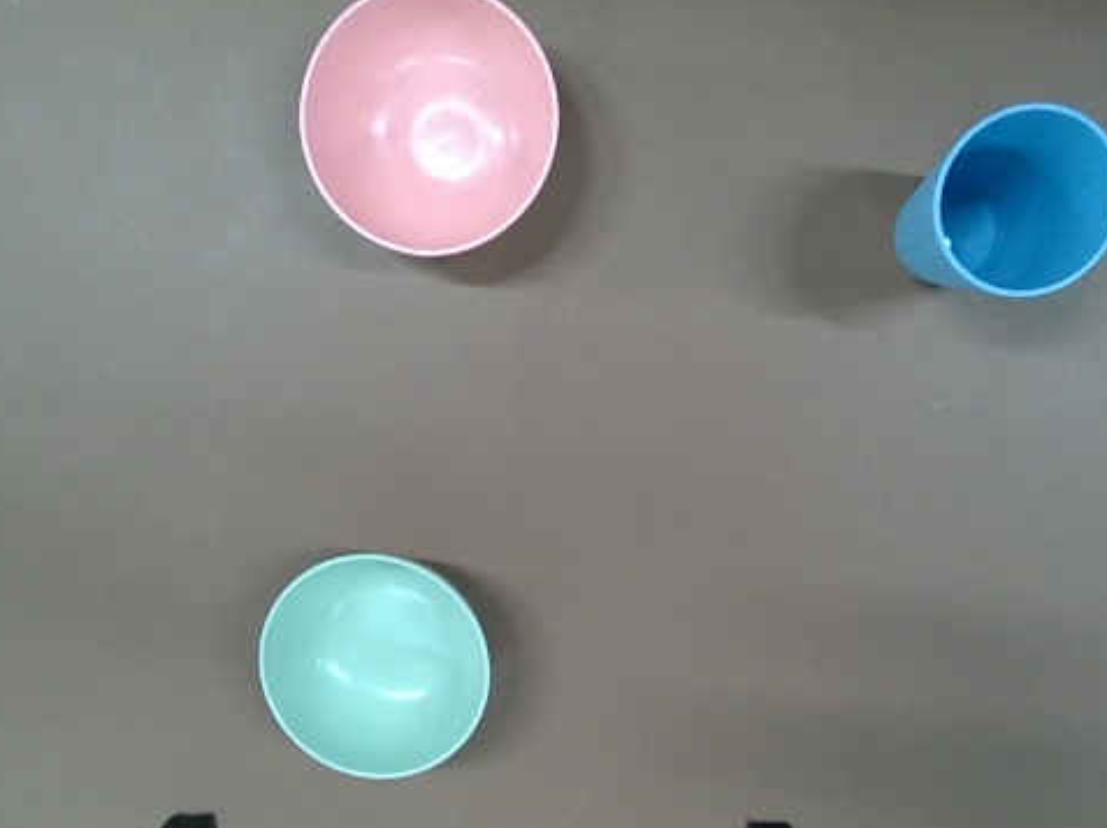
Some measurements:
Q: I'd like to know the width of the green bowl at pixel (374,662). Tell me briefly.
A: 134 mm or so.
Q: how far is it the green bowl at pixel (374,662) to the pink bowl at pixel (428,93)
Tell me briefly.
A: roughly 336 mm
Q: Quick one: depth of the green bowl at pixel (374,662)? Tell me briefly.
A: Maybe 563 mm.
